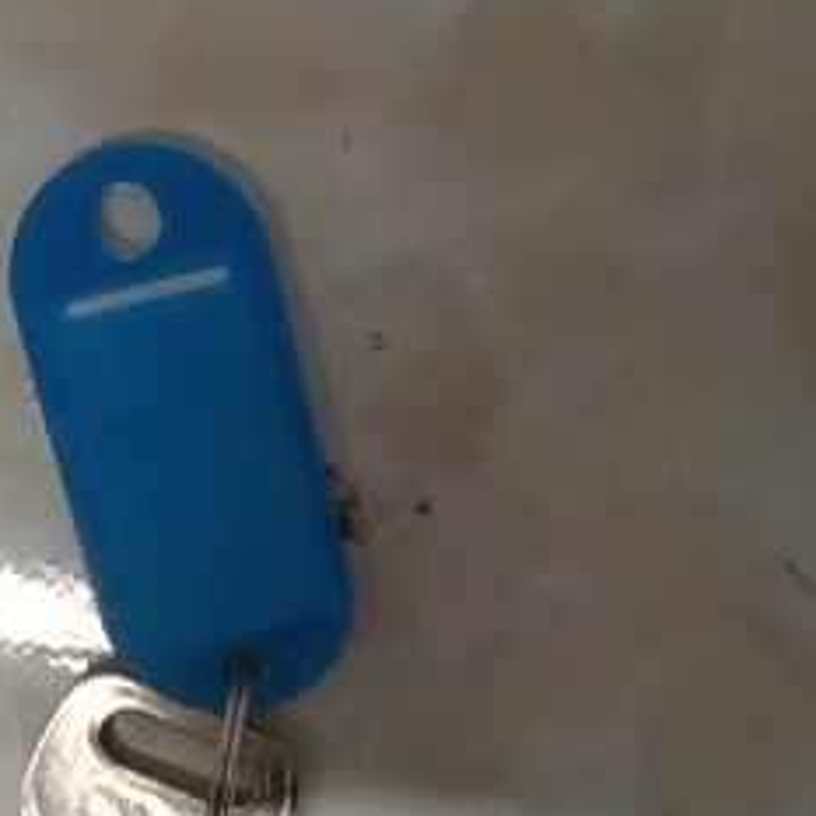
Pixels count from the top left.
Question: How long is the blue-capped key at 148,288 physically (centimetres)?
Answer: Around 4.7 cm

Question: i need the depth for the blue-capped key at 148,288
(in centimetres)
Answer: Around 11.1 cm

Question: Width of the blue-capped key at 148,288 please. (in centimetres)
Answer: Around 2.2 cm

